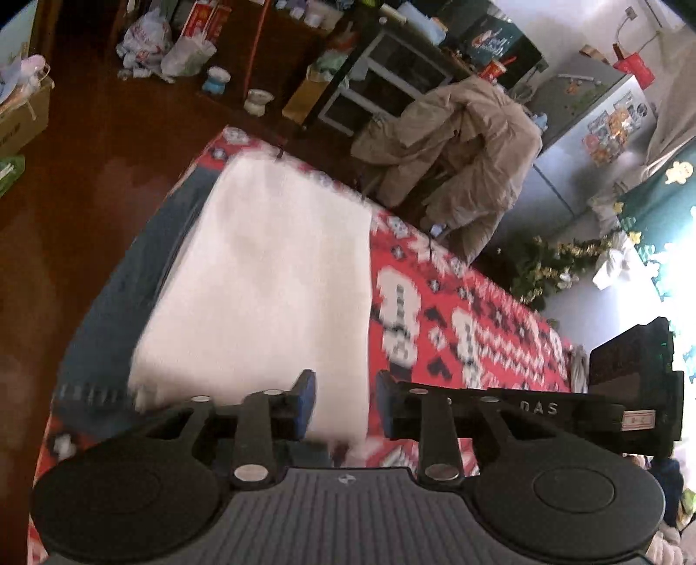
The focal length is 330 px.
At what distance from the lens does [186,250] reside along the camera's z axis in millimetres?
164

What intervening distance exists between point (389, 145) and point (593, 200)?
111.5 centimetres

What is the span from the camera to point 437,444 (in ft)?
0.230

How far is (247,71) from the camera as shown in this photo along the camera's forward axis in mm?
1110

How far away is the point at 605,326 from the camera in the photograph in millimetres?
1207

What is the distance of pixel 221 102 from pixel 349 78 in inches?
25.01

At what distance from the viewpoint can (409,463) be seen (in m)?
0.273

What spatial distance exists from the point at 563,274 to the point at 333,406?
1.696m

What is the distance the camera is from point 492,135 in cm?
85.7

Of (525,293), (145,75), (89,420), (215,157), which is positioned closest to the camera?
(89,420)

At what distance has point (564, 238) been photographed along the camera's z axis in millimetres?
1525

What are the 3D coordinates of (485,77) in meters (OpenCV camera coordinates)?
(0.642, -1.054, 1.132)

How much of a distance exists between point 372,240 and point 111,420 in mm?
348

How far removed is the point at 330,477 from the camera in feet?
0.200

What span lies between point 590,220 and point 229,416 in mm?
1980

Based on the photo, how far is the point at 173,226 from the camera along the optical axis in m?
0.217

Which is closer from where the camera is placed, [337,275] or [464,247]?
[337,275]

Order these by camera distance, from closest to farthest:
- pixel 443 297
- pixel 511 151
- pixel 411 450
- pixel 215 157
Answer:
pixel 411 450
pixel 215 157
pixel 443 297
pixel 511 151

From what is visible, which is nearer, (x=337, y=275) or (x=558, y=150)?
(x=337, y=275)

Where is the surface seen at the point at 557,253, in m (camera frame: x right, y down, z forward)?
(1.105, -0.263, 1.438)

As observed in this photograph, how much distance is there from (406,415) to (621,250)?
173.2 cm

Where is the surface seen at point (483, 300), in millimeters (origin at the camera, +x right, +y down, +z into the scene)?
(231, -5, 515)

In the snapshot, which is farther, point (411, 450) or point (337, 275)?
point (411, 450)
